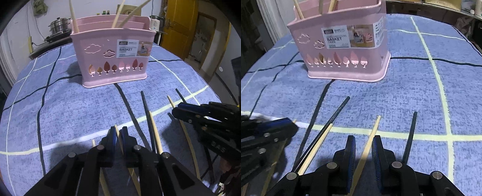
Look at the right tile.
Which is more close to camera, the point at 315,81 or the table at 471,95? the table at 471,95
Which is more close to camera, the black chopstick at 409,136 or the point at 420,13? the black chopstick at 409,136
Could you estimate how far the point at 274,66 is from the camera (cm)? around 31.0 centimetres
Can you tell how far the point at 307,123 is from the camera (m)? around 0.162 metres
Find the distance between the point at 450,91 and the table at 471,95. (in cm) around 3.8 centimetres
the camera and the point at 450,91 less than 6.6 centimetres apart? no
